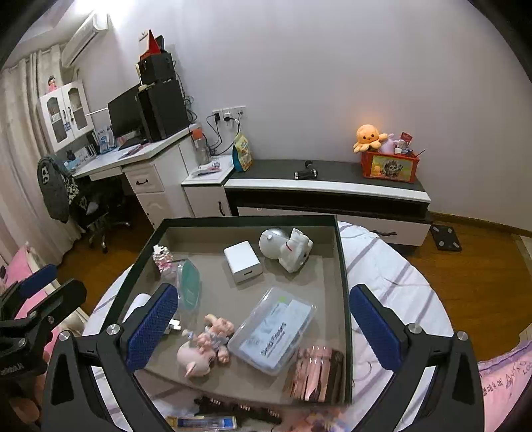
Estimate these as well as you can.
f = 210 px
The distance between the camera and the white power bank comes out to 11 in.
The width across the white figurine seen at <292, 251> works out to 3 in.
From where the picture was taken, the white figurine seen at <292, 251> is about 10 in away.
